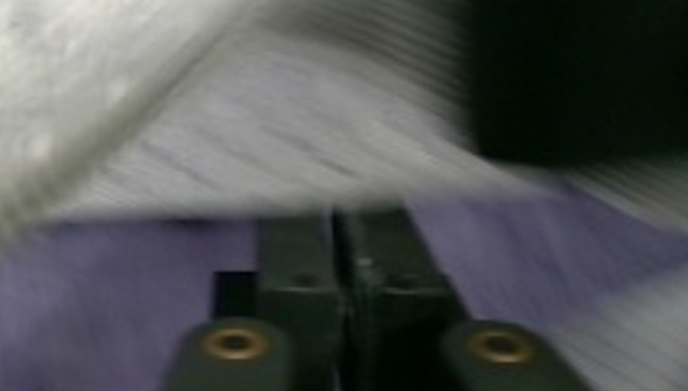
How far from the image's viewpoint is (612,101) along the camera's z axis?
7.0 cm

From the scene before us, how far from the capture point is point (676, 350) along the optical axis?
162 millimetres

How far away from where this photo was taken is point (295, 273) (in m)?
0.082

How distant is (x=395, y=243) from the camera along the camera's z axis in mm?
89

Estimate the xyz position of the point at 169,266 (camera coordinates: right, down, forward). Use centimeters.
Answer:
(-3.2, 1.3, 12.4)

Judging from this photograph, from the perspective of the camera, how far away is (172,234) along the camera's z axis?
129 mm

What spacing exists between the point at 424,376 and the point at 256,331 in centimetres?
2.0

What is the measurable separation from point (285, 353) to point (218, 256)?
0.064 metres

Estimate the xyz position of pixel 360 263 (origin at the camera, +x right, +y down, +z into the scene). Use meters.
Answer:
(0.002, 0.008, 0.084)

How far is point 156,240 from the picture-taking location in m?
0.127

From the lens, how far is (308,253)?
87mm

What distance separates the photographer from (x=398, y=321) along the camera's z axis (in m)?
0.079

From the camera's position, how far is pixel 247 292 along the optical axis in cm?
8.6

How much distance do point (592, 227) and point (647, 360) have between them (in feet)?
0.107

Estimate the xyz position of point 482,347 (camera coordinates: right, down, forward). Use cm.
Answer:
(1.4, 1.5, 7.3)
